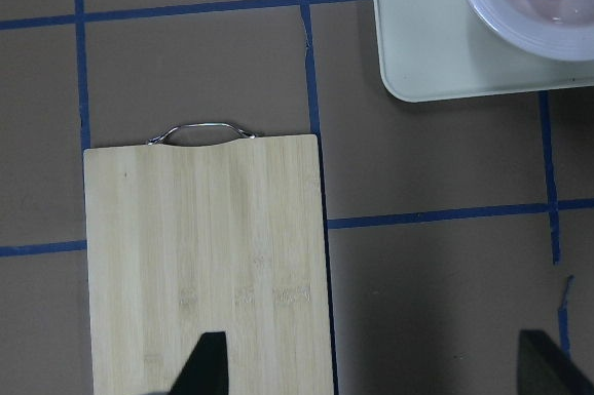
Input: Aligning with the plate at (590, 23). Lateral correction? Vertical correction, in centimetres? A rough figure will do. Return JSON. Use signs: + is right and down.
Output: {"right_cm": 22, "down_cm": -16}
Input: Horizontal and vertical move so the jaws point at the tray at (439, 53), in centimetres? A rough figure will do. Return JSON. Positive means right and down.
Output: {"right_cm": 10, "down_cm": -14}
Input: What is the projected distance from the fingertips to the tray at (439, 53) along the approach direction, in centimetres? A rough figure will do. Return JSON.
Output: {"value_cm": 36}
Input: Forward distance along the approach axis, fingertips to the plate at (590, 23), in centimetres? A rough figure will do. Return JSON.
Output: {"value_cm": 30}
